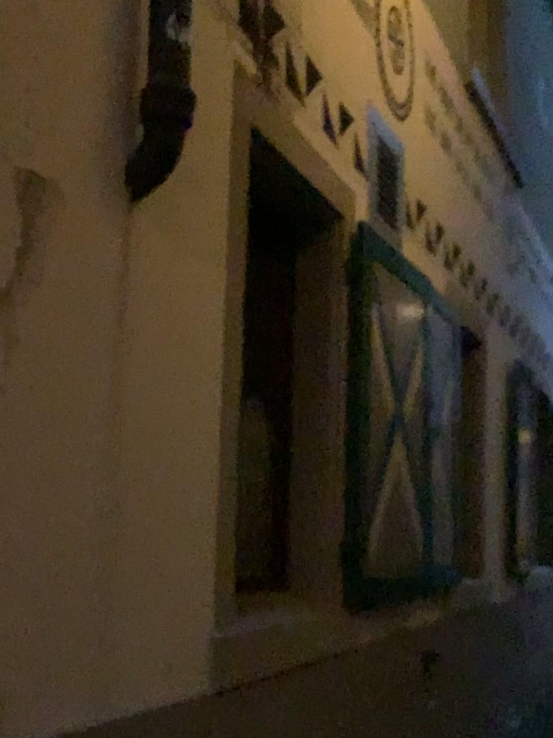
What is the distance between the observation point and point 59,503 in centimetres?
208

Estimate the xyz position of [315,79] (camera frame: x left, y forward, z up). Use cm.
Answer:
(-14, 378, 106)

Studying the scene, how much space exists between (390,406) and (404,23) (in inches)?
78.3

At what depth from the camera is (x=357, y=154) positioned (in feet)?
13.8

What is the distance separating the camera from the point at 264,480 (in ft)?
13.0

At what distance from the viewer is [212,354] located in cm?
278

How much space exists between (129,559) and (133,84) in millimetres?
1110

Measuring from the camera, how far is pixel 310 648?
338 cm

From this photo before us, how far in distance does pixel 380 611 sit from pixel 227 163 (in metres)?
2.12

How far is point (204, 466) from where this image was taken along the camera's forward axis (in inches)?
107

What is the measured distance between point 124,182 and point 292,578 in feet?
6.36

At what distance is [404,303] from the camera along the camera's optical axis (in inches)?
176

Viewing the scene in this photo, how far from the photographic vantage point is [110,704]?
224 centimetres

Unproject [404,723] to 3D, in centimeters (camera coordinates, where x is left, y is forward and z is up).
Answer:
(-58, 451, -161)

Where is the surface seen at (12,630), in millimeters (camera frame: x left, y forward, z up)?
(519, 1919, -513)

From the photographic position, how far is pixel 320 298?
3.95 m
